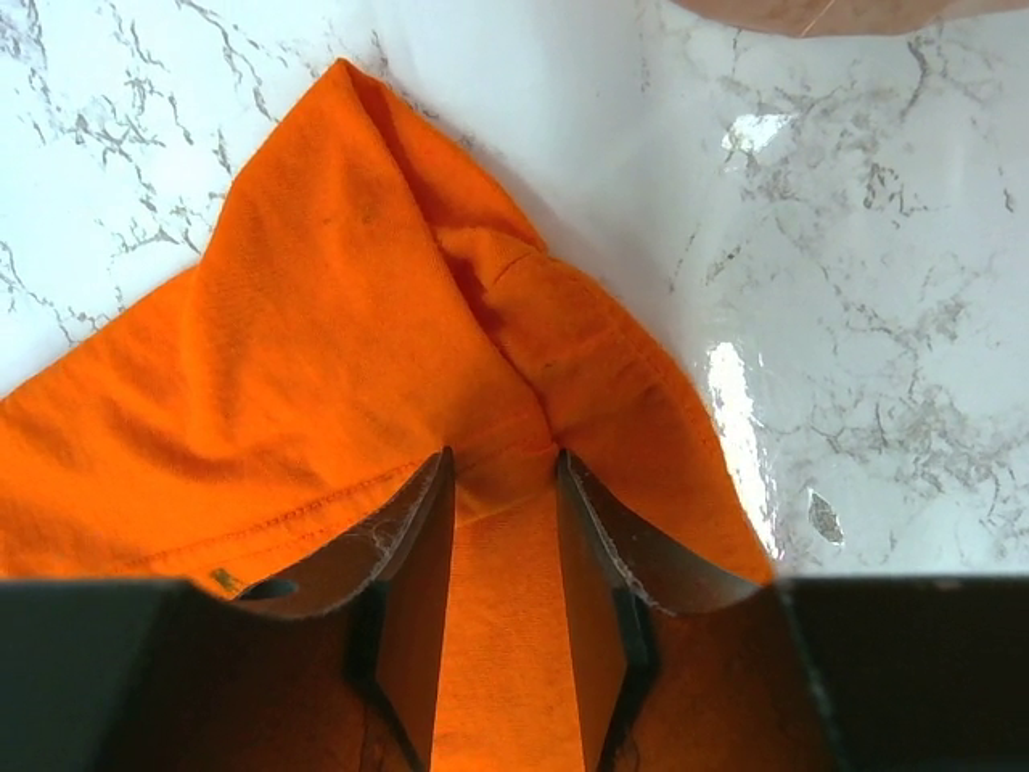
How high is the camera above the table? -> roughly 14.5 centimetres
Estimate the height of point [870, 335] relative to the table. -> roughly 0.0 centimetres
